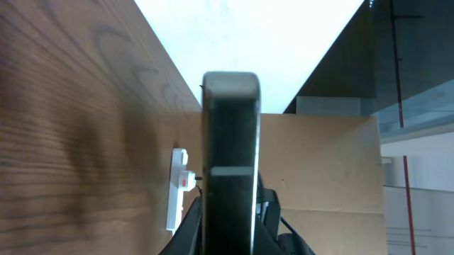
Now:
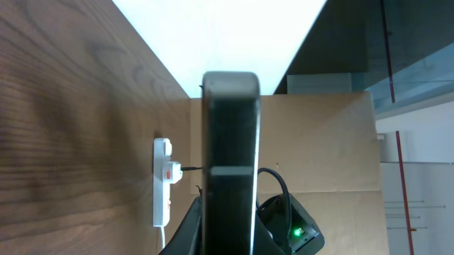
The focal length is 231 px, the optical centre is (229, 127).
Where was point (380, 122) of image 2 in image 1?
[386, 146]
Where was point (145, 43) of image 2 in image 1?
[172, 63]
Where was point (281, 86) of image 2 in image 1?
[291, 106]
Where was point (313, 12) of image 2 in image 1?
[325, 47]
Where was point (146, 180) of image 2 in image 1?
[164, 186]
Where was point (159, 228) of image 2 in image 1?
[171, 231]
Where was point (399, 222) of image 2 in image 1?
[403, 249]
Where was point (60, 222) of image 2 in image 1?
[101, 216]
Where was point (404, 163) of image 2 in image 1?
[411, 188]
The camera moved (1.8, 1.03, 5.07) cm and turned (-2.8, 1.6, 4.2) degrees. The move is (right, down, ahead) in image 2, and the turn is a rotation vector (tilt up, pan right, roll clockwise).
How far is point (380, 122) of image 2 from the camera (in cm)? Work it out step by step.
In image 1: (386, 146)
Lens distortion: small
Without the rotation = (386, 146) rotated by (2.8, -1.6, -4.2) degrees = (377, 123)
Shift in x = 377 − 380 = -3 px, too small to triangulate
Estimated depth ≈ 194.6 cm
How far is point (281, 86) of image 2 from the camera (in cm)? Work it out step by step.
In image 1: (291, 106)
Lens distortion: small
Without the rotation = (291, 106) rotated by (2.8, -1.6, -4.2) degrees = (282, 90)
Shift in y = 90 − 86 = 4 px, too small to triangulate
Estimated depth ≈ 98.7 cm
